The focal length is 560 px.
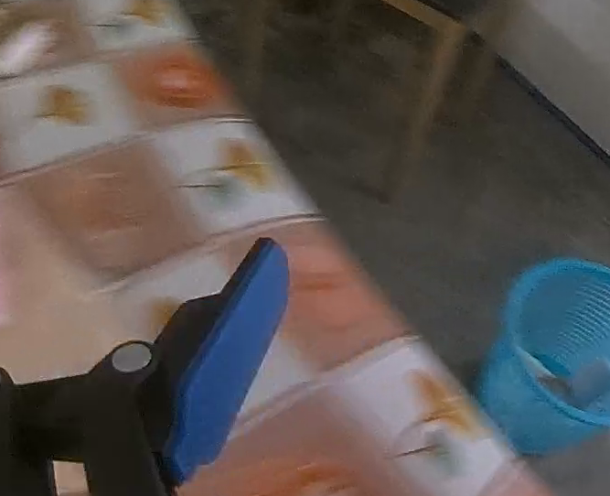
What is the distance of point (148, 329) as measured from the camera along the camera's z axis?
0.279 metres

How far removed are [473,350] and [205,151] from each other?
622 millimetres

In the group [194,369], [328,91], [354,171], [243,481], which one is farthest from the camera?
[328,91]

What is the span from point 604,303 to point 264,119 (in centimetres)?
71.0

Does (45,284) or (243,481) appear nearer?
(243,481)

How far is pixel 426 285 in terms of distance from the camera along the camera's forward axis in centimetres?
91.5

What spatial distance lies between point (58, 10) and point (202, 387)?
1.464 feet

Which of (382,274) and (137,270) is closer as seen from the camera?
(137,270)

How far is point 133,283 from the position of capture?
0.294 metres

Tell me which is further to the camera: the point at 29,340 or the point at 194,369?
the point at 29,340

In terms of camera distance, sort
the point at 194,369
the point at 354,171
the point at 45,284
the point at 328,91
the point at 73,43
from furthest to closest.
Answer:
1. the point at 328,91
2. the point at 354,171
3. the point at 73,43
4. the point at 45,284
5. the point at 194,369

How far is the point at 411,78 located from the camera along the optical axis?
4.138 ft

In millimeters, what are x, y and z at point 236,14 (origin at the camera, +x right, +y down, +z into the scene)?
(-189, -557, 1303)

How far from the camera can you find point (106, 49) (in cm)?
41.0

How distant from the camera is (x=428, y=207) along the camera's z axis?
1022 mm

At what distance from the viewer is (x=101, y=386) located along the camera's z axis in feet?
0.272

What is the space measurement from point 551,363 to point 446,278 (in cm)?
22.6

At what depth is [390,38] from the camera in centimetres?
135.7

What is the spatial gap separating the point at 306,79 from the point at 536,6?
24.01 inches

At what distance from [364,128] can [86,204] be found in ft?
2.871

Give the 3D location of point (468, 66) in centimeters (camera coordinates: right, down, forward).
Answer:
(41.4, -46.2, 133.7)

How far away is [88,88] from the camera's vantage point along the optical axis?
379 mm

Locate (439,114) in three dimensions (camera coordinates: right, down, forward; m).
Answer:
(0.297, -0.295, 1.199)
